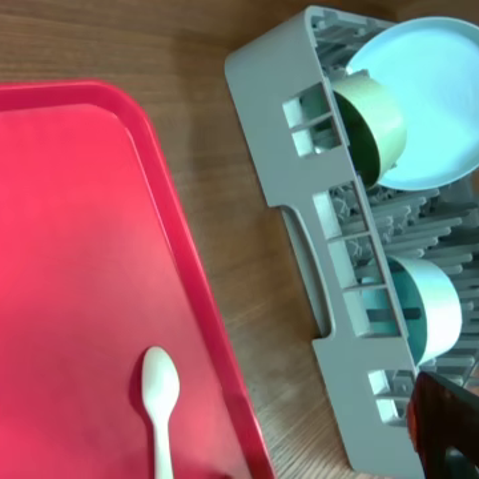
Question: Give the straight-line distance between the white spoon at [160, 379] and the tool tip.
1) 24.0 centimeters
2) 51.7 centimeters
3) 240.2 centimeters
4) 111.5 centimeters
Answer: 1

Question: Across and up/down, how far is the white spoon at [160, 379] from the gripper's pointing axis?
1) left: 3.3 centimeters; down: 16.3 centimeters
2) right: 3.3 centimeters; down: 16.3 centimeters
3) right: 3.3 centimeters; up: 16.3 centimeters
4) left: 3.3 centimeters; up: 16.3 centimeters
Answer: 1

